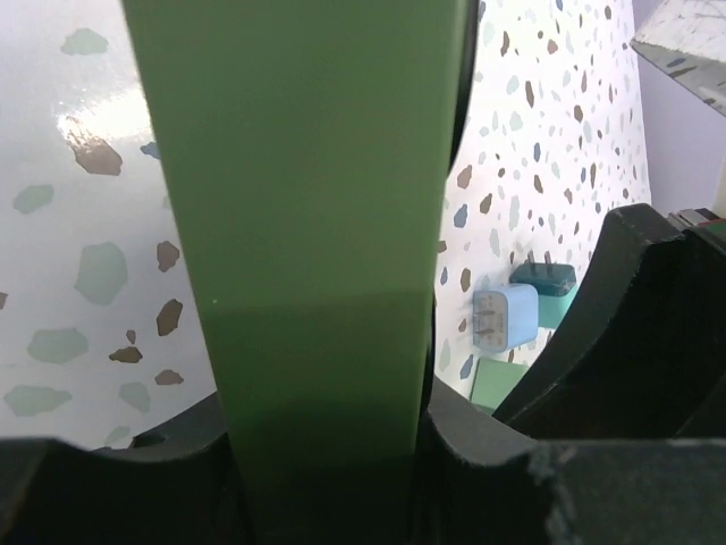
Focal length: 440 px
Camera distance of point <501, 432>? No need to be exact. Reply in plain English.
=> In this image, the depth of point <501, 432> is roughly 0.08m.
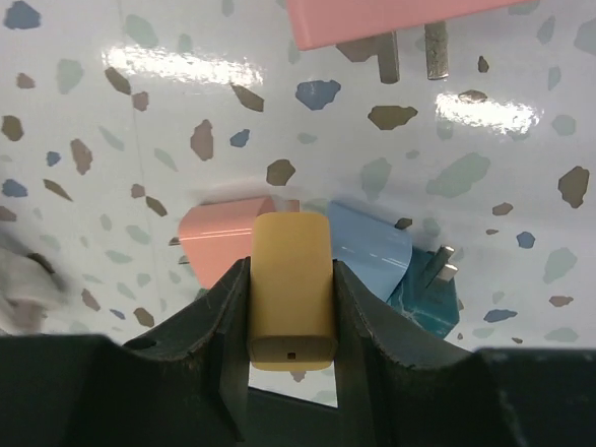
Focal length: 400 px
Camera distance of point <491, 254>? No need to be exact. Reply in plain English.
=> In this image, the depth of point <491, 254> is roughly 0.19m.
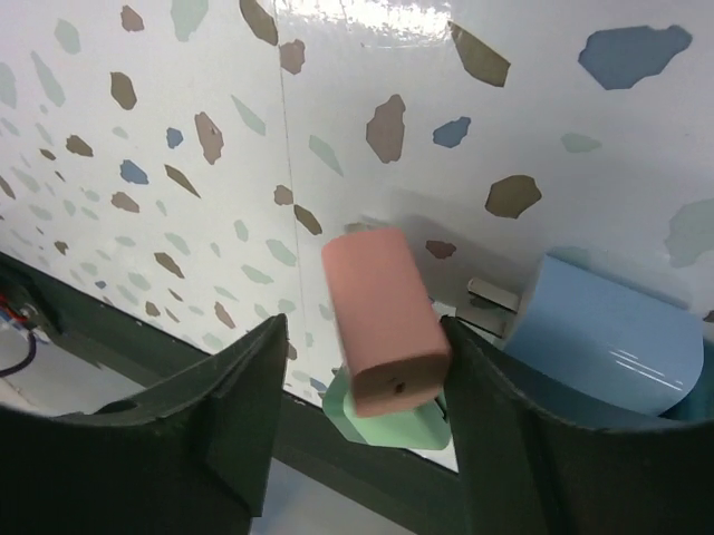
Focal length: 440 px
Camera distance of point <546, 369>? No need to be exact. Reply in plain English.
=> In this image, the depth of point <546, 369> is roughly 0.12m.
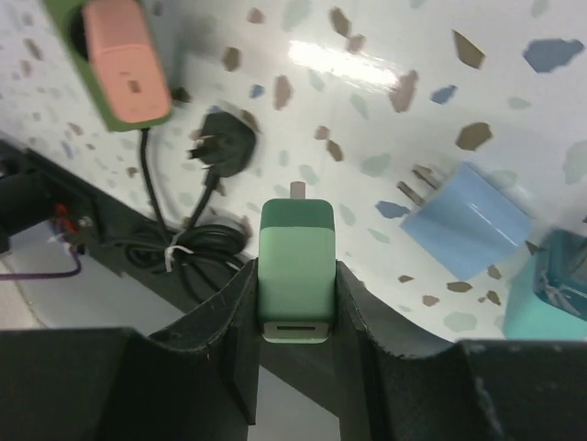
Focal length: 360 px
Camera distance of point <533, 234>? No need to be exact. Reply in plain English.
=> In this image, the depth of point <533, 234> is roughly 0.18m.
